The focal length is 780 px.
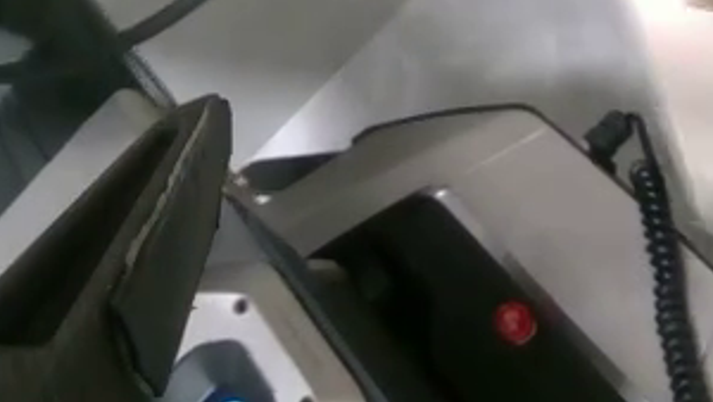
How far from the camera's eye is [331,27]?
3.079 ft

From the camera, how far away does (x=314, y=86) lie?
3.243ft

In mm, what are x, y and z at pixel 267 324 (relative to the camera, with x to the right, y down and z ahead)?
(-46, 65, 438)

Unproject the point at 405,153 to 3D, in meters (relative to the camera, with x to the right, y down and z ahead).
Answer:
(0.055, -0.053, 0.866)

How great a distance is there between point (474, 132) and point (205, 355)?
0.48 m

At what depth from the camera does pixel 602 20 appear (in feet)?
2.68

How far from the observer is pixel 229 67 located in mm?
904

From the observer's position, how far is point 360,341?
45.8cm

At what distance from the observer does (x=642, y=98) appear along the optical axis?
77.5cm

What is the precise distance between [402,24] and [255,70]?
18.5cm

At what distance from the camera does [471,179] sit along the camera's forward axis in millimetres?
798

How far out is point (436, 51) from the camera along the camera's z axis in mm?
915

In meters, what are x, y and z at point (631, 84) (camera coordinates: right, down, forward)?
(0.286, -0.121, 0.781)

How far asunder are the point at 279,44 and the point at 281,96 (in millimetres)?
79

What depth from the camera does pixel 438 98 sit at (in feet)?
2.94
